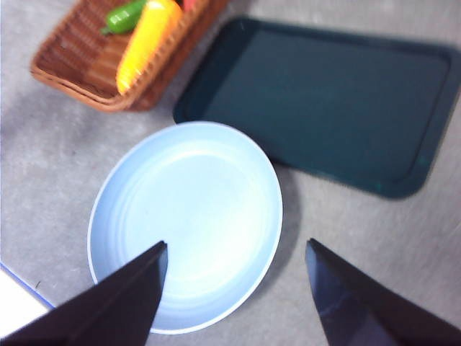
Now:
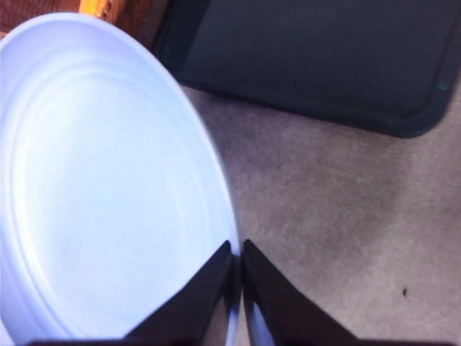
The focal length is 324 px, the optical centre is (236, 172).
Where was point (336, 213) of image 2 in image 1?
hidden
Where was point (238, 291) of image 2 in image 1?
on the gripper
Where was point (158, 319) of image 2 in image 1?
on the gripper
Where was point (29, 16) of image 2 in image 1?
[68, 63]
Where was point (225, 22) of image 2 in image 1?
[244, 91]
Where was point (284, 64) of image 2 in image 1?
[291, 130]
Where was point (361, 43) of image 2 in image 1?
[356, 120]
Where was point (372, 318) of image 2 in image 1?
out of view
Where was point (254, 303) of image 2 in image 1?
on the gripper
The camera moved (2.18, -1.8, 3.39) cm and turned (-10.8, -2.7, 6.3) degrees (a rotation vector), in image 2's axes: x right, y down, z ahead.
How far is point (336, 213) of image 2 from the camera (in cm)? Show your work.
In image 1: hidden, so can't triangulate
Depth by eye ≈ 24.4 cm
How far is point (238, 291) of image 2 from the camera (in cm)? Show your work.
In image 1: it moves with the camera, so can't triangulate
Depth by eye ≈ 10.8 cm
